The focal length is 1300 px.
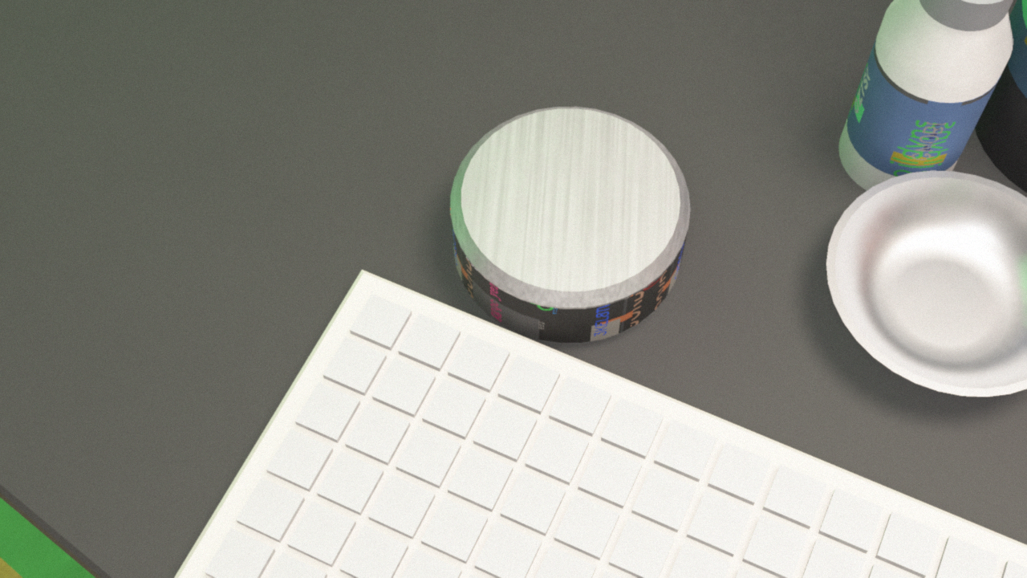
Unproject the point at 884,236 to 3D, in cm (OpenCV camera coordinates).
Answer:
(13.7, -1.9, 48.2)

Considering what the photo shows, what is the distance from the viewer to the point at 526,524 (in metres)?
0.42

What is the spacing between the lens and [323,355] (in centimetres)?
45.2

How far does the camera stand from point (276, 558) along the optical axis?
41.6 centimetres

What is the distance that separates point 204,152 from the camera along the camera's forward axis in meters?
0.51

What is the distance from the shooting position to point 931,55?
43.4 centimetres

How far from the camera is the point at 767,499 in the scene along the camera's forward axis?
1.384 ft

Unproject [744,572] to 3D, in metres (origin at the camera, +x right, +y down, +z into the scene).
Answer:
(0.072, 0.089, 0.410)

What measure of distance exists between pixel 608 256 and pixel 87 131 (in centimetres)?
21.9

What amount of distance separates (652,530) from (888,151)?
168 mm

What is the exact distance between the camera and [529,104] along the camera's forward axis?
0.52 metres

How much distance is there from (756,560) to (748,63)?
21.6cm

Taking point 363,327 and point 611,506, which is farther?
point 363,327

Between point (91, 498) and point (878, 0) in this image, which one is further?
point (878, 0)

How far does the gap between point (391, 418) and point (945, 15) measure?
0.735 feet

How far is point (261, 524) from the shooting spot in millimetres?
418

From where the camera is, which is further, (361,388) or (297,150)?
(297,150)
